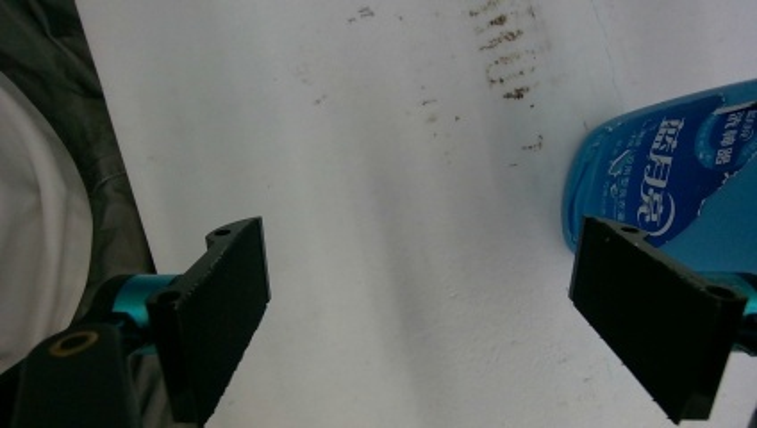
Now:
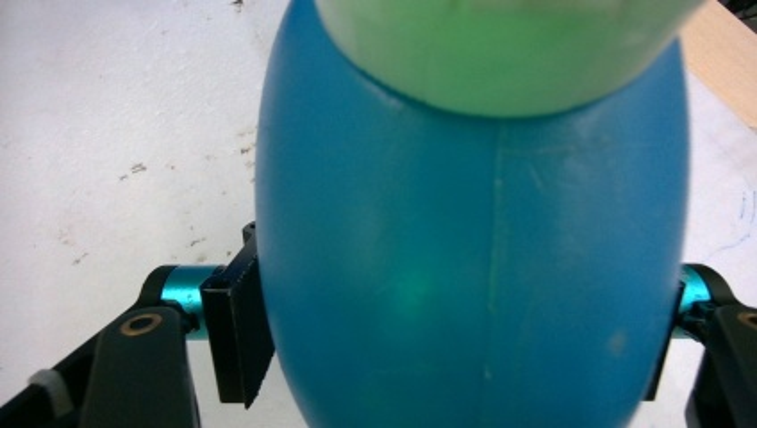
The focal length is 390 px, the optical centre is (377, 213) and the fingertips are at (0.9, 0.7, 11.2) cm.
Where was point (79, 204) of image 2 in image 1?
[311, 41]
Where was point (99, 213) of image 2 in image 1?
[331, 55]
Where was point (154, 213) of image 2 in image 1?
[386, 65]
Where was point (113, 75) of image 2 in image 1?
out of view
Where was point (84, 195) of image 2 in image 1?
[314, 32]
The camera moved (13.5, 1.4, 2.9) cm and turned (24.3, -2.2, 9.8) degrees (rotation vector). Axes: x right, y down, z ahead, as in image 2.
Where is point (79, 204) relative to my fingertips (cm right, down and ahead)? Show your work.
Match in image 1: (311, 41)
Lens distortion: small
Corrected for the turn = (311, 41) rotated by (-24.3, 2.2, -9.8) degrees = (319, 227)
Shift in x = 319 - 79 = 240 px
Pixels from centre = 319 - 377 = -58 px
Depth = (focal length × move right - pixels from centre × move ahead) / shift = (390 × 13.5 - (-58) × 2.9) / 240 = (5265 - (-168.2)) / 240 = 5433.2 / 240 = 22.6 cm
Right of the camera ≈ -17.5 cm
Down from the camera ≈ -0.5 cm
Offset = (right, down, depth) - fingertips = (-17.5, -0.5, 22.6) - (0.9, 0.7, 11.2) = (-18.4, -1.2, 11.4) cm
Between the fingers? no
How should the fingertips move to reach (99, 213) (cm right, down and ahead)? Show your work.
Match in image 1: (331, 55)
Lens distortion: small
Corrected for the turn = (331, 55) rotated by (-24.3, 2.2, -9.8) degrees = (338, 236)
Shift in x = 338 - 99 = 239 px
Pixels from centre = 338 - 377 = -39 px
Depth = (focal length × move right - pixels from centre × move ahead) / shift = (390 × 13.5 - (-39) × 2.9) / 239 = (5265 - (-113.1)) / 239 = 5378.1 / 239 = 22.5 cm
Right of the camera ≈ -16.3 cm
Down from the camera ≈ 0.0 cm
Offset = (right, down, depth) - fingertips = (-16.3, 0.0, 22.5) - (0.9, 0.7, 11.2) = (-17.2, -0.7, 11.3) cm
Between the fingers? no
